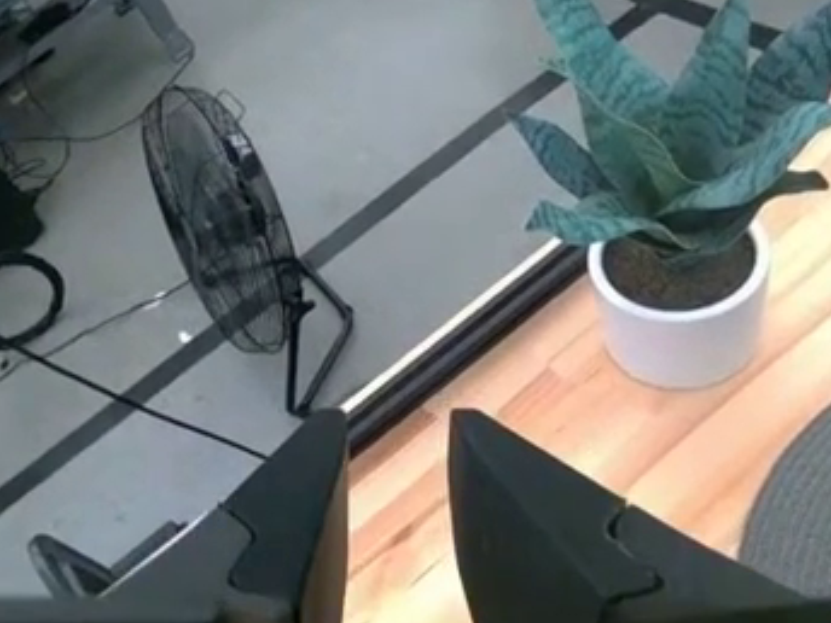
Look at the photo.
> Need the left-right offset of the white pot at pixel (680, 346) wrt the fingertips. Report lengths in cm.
right 18.3 cm
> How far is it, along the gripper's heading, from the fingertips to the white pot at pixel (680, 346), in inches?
12.0 in
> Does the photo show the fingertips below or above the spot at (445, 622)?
above
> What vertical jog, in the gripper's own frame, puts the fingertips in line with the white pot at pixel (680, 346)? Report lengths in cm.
down 11.0 cm
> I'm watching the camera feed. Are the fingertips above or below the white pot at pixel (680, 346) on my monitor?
below
